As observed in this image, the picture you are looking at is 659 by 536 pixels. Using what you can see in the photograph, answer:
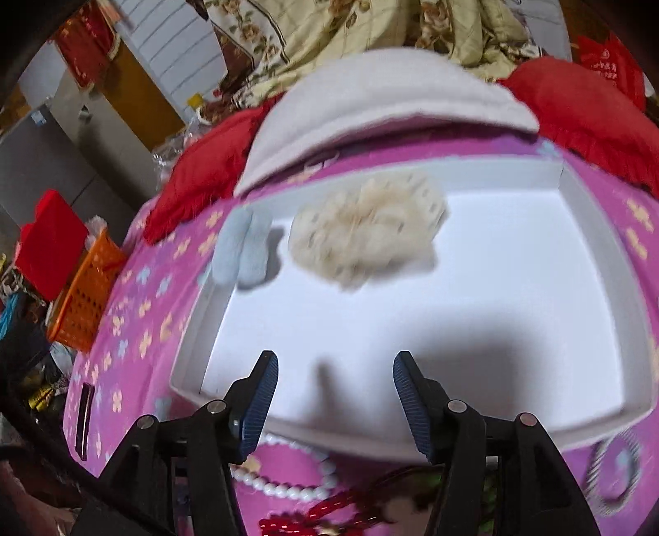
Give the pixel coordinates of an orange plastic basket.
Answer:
[85,297]

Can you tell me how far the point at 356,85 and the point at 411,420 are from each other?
1.105 feet

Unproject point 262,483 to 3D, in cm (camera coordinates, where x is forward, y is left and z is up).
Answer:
(12.9, 4.6, -12.5)

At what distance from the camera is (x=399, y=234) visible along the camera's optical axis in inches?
6.19

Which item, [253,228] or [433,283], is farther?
[253,228]

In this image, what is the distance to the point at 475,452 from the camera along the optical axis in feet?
0.171

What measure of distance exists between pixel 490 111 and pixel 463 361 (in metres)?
0.270

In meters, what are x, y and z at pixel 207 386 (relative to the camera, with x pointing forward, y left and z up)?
(0.191, 0.108, -0.080)

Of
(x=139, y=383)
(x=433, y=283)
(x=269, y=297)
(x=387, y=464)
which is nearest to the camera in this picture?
(x=387, y=464)

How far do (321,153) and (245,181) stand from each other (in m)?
0.115

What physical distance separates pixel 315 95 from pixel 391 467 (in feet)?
1.290

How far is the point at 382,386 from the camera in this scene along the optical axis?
0.460 feet

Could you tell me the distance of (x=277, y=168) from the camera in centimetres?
30.4

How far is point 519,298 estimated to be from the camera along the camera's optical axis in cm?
13.0

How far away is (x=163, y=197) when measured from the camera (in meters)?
0.433

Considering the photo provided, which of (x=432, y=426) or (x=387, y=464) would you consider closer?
(x=432, y=426)

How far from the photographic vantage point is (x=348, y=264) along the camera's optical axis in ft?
0.504

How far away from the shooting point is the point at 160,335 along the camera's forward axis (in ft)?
0.859
